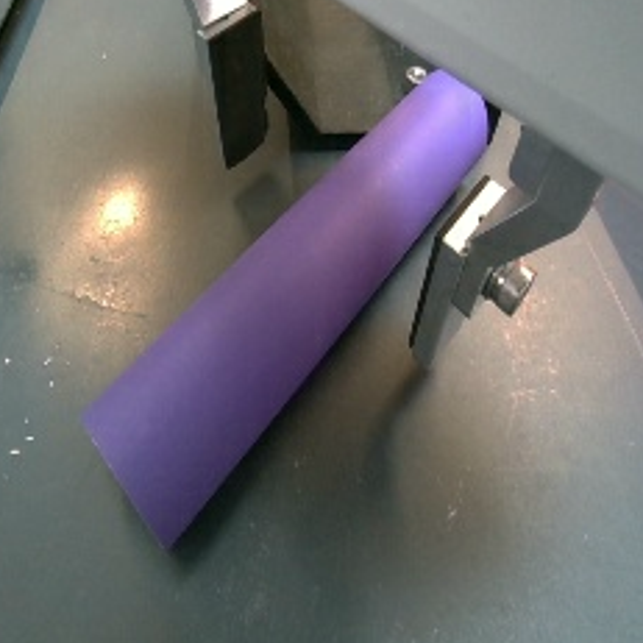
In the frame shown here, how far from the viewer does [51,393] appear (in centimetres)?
12.8

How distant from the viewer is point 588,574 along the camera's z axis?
115 mm

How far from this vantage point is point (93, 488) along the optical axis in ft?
0.382

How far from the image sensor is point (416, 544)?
0.379 ft

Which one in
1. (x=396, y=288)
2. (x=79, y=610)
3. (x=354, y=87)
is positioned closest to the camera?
(x=79, y=610)

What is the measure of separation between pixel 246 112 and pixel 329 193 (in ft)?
0.158

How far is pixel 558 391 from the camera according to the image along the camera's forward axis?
0.455 feet

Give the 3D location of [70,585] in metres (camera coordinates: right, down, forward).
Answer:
(-0.062, 0.049, 0.106)

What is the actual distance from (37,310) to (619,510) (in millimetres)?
183

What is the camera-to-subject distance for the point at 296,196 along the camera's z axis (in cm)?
17.1

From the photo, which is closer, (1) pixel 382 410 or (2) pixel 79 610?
(2) pixel 79 610

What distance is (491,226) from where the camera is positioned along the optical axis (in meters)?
0.094

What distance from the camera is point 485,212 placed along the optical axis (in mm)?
100

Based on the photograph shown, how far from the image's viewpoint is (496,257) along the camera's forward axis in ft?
0.314

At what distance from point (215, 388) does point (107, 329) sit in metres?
0.061

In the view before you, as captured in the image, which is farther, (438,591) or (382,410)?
(382,410)

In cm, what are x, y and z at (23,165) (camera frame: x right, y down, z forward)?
(-12.1, -4.8, 17.0)

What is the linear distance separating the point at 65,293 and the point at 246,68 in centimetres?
8.4

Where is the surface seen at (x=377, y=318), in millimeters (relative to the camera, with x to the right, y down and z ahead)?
(19, -1, 147)

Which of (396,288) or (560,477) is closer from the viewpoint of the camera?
(560,477)

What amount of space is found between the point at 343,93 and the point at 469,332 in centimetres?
9.9

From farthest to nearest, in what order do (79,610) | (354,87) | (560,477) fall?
(354,87) → (560,477) → (79,610)

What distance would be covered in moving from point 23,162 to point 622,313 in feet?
0.762
